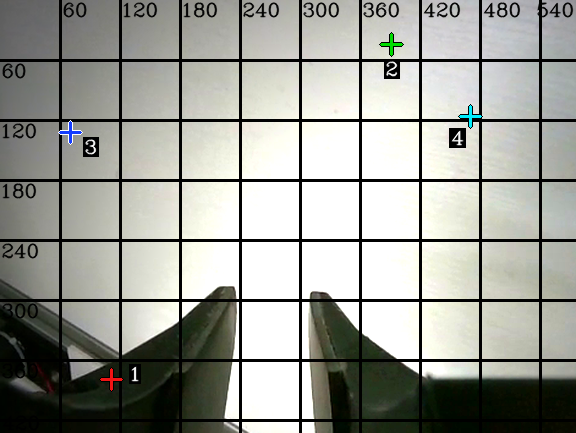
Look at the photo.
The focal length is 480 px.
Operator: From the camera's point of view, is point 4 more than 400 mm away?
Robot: No
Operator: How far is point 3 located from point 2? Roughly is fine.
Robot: 288 mm
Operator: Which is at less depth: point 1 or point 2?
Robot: Point 1
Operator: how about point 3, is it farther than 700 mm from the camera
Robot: No
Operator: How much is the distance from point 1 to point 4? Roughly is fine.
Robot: 212 mm
